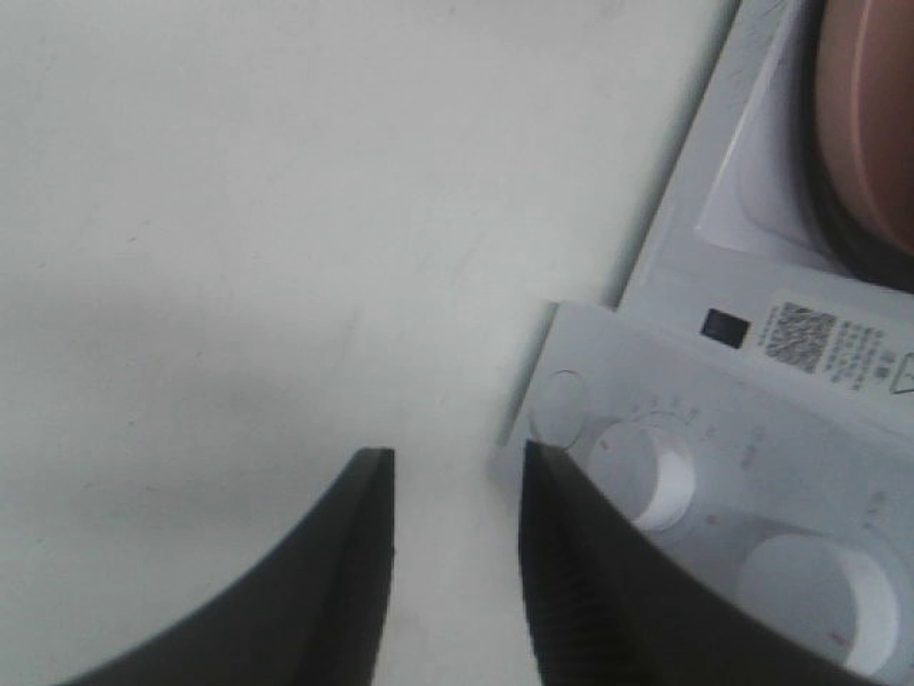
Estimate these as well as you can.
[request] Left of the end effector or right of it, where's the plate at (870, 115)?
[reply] The lateral correction needed for the plate at (870, 115) is to the right.
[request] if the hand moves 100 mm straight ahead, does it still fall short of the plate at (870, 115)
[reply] Yes.
